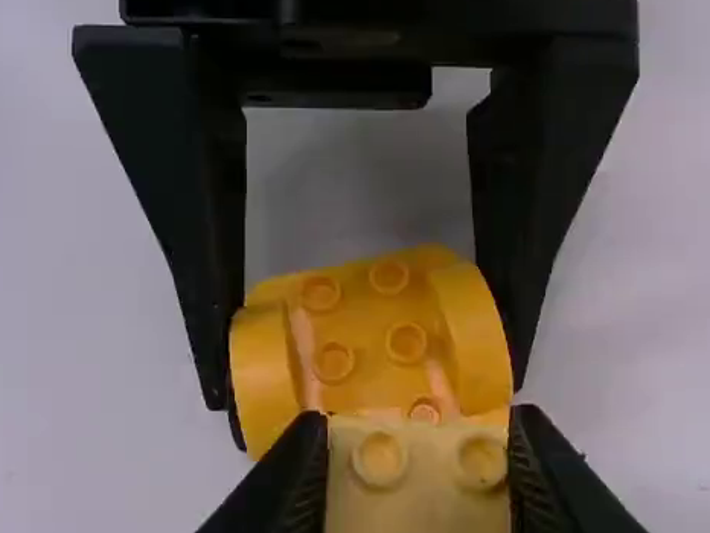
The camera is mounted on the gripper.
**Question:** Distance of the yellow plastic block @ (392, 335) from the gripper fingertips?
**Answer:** Approx. 3.2 centimeters.

